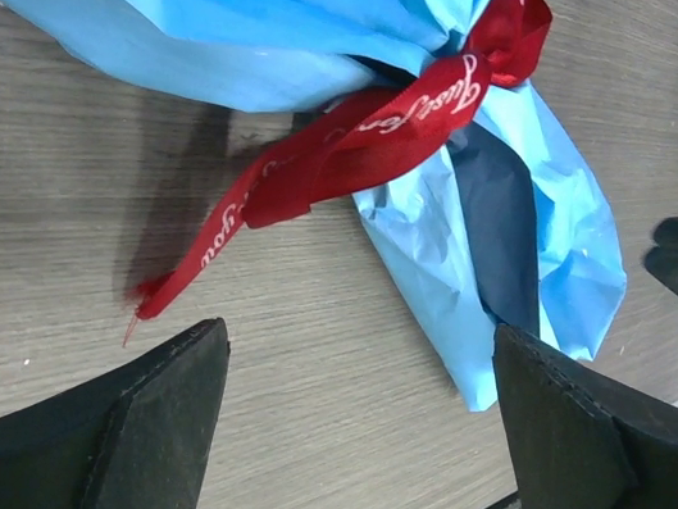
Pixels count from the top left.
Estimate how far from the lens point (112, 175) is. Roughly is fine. Its depth is about 0.18 metres.
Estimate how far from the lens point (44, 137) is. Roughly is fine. Its depth is about 0.17 metres.
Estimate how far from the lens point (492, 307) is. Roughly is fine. Its depth is about 0.22 metres.
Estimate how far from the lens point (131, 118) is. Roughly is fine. Its depth is about 0.18 metres.
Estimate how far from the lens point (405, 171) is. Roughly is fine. Its depth is about 0.19 metres.
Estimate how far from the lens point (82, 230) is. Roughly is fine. Its depth is about 0.18 metres.
